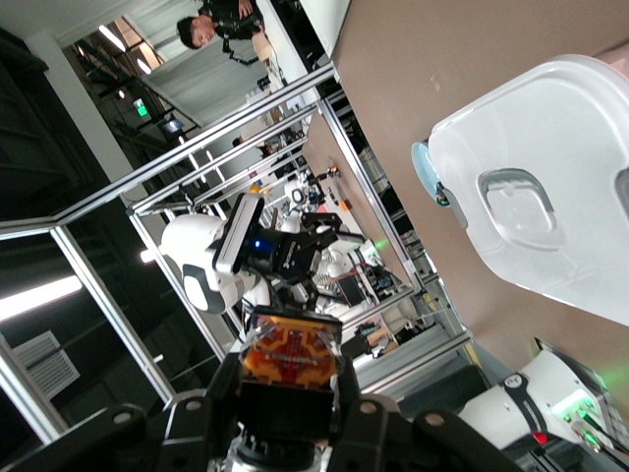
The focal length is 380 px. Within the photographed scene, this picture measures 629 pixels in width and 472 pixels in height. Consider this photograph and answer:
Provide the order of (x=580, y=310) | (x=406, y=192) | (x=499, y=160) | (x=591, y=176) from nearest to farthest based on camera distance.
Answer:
(x=591, y=176), (x=499, y=160), (x=580, y=310), (x=406, y=192)

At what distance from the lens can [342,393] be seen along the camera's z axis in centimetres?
12.6

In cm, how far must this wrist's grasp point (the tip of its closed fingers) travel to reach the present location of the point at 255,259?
28.6

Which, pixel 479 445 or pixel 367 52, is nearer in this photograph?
pixel 479 445

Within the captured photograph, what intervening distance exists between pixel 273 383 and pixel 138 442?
4.6 cm

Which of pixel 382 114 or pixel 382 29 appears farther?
pixel 382 114

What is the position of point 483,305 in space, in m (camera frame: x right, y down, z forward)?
(0.519, 0.212, 1.184)

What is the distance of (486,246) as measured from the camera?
523 mm

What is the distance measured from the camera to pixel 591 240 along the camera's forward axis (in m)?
0.32

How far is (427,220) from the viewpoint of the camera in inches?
50.60

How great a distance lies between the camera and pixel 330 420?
133 mm

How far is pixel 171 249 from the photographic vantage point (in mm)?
503

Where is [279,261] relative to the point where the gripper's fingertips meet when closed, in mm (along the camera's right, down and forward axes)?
(-32, -33, 269)

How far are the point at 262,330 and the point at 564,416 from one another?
3.031ft

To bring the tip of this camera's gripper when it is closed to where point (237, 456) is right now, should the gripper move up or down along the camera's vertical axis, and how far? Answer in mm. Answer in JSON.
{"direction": "down", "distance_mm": 18}

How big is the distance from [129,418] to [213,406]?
0.079ft

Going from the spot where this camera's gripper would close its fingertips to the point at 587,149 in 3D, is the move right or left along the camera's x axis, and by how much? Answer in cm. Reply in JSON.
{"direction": "right", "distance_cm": 20.4}

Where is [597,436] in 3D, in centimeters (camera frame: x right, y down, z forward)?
(59.3, 42.0, 79.9)

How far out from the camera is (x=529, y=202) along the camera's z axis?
14.63 inches

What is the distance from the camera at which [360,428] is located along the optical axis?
105mm

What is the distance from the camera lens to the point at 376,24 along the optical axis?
34.23 inches

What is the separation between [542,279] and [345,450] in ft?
1.38

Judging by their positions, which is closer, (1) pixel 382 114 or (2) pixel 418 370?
(1) pixel 382 114

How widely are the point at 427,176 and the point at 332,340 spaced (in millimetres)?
924

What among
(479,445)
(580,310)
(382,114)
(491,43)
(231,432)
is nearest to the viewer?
(479,445)

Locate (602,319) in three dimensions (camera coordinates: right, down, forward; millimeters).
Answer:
(482, 137, 635)

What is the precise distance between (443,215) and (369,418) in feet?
3.47
